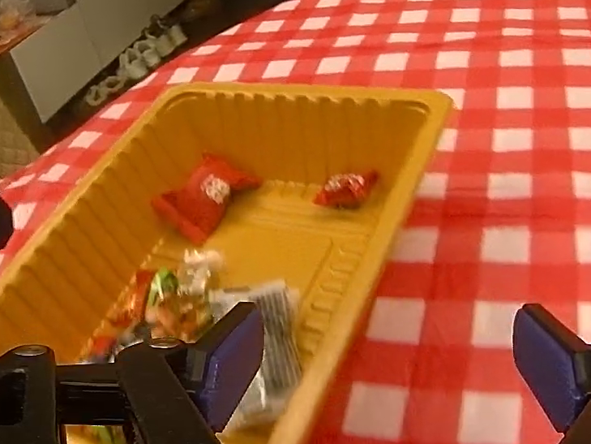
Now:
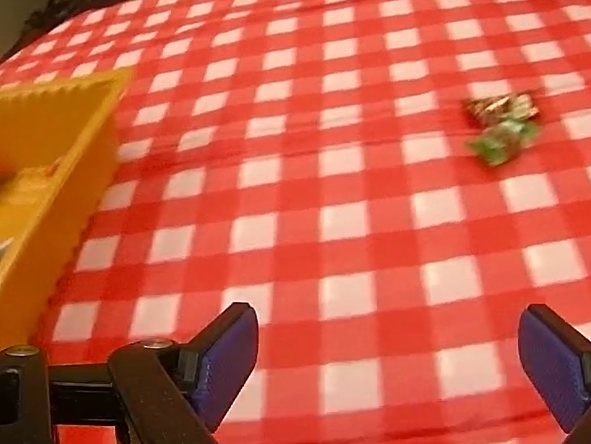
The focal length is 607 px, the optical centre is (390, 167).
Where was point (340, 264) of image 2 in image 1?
out of view
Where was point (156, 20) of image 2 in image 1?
[412, 19]
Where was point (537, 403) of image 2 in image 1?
out of view
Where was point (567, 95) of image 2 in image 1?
out of view
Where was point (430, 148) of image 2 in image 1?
out of view
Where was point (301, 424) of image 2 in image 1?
out of view
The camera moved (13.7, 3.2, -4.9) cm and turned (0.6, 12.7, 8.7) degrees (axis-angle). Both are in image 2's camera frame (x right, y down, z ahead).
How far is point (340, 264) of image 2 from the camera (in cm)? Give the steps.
Same point in image 1: out of view, so can't triangulate
Depth by eye ≈ 32.8 cm
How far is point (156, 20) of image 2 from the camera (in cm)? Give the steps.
Same point in image 1: (412, 19)
Lens distortion: too large to triangulate
Depth by eye ≈ 65.8 cm
